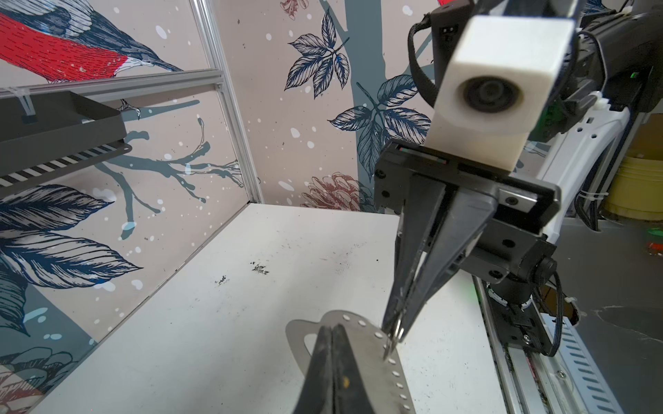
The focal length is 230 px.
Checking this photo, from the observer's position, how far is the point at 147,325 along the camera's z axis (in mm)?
490

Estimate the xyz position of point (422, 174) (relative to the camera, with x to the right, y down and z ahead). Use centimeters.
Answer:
(5.5, -1.5, 14.0)

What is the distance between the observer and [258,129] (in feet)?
2.62

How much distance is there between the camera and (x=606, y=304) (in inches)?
16.55

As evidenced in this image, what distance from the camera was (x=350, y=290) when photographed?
50.8cm

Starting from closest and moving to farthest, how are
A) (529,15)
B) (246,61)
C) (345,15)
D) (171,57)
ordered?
(529,15)
(345,15)
(171,57)
(246,61)

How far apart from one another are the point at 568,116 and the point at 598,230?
58.9 centimetres

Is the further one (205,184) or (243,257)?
(205,184)

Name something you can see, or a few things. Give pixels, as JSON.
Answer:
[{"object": "flat grey D-shaped keyring", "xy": [363, 344]}]

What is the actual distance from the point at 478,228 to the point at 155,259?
725 mm

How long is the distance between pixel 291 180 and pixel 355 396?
82.3cm

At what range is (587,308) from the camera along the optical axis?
41.7 centimetres

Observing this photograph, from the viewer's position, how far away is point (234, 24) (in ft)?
2.15

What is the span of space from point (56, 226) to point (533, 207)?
2.277 ft

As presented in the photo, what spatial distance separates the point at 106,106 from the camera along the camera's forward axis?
1.256ft

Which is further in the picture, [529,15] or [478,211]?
[478,211]

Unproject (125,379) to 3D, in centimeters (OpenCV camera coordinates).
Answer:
(-35.5, 28.9, 40.4)

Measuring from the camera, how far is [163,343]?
452 millimetres
